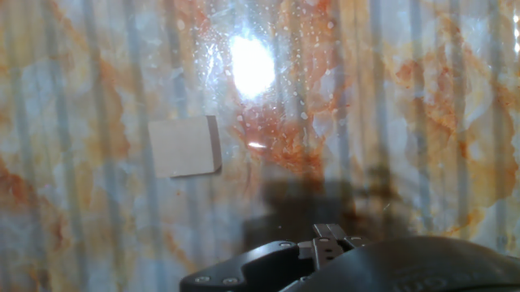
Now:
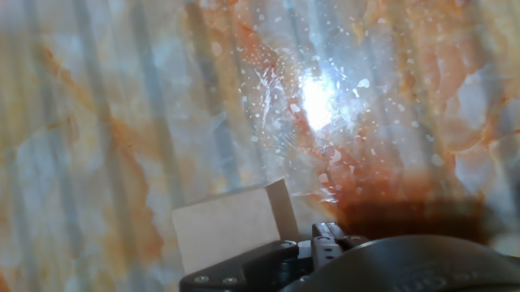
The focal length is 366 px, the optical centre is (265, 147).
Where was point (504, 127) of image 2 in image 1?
[341, 102]
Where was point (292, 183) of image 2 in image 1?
[220, 119]
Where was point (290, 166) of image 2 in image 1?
[220, 108]
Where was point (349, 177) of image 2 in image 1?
[255, 119]
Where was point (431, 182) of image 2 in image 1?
[299, 128]
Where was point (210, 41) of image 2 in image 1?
[176, 19]
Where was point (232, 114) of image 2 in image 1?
[187, 70]
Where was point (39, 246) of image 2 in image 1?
[35, 141]
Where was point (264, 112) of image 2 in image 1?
[208, 72]
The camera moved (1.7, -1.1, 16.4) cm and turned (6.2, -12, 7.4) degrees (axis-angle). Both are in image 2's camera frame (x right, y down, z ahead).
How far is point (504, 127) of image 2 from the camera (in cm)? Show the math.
Match in image 1: (341, 102)
Lens distortion: small
Corrected for the turn = (341, 102) rotated by (-6.2, 12, -7.4) degrees = (420, 125)
Shift in x = 420 - 504 = -84 px
Pixels from centre = 420 - 265 = 155 px
Depth = (focal length × move right - pixels from centre × move ahead) / shift = (366 × 1.7 - 155 × 16.4) / (-84) = (622.2 - 2542) / (-84) = -1919.8 / (-84) = 22.9 cm
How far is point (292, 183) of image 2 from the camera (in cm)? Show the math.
Match in image 1: (220, 119)
Lens distortion: small
Corrected for the turn = (220, 119) rotated by (-6.2, 12, -7.4) degrees = (296, 160)
Shift in y = 160 - 183 = -23 px
Pixels from centre = 160 - 147 = 13 px
Depth = (focal length × move down - pixels from centre × move ahead) / shift = (366 × (-1.1) - 13 × 16.4) / (-23) = (-402.6 - 213.2) / (-23) = -615.8 / (-23) = 26.8 cm
